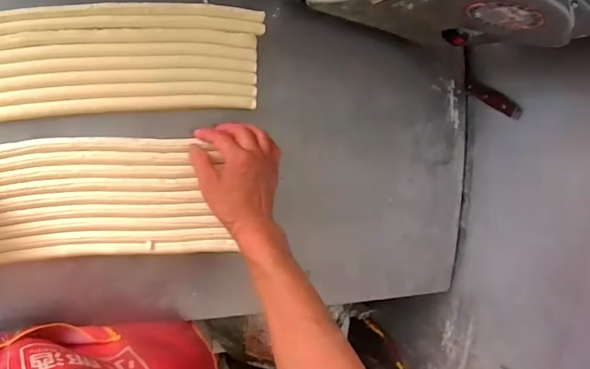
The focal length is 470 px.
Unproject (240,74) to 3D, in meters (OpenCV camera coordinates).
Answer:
(-0.064, -0.143, 0.591)

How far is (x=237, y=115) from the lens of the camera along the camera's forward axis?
0.599 m

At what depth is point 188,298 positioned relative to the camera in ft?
1.983

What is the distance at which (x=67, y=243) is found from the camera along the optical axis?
20.00 inches

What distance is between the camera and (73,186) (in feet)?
1.659

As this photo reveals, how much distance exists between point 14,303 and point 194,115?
330mm

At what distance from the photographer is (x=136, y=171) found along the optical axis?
0.540 meters

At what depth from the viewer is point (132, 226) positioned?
540 mm

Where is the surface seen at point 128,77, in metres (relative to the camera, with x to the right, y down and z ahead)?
(-0.187, -0.133, 0.519)

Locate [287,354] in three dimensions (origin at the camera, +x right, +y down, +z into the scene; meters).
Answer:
(-0.004, 0.172, 0.458)

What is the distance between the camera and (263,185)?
1.789 feet

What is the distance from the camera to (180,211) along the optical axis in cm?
57.0

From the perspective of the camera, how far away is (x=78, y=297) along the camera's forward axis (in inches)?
20.93
